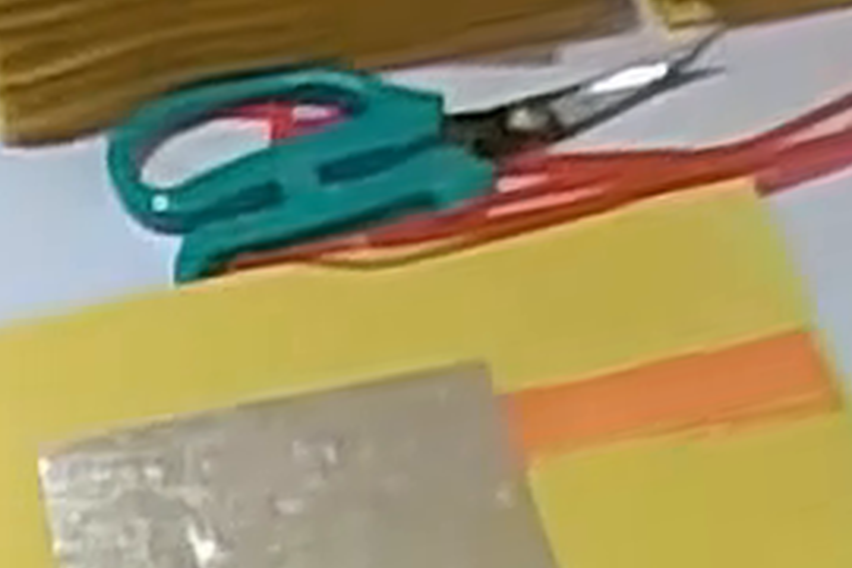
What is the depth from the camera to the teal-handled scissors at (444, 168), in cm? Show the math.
Edges: (119, 201), (712, 39)
Real size parallel to the image plane: about 15.1 cm
Size in the image = sqrt((712 - 119)^2 + (201 - 39)^2) = 615 px
Focal length: about 2260 px
Distance = focal length * real size / size in the image = 2260 * 15.1 / 615 = 55.5 cm
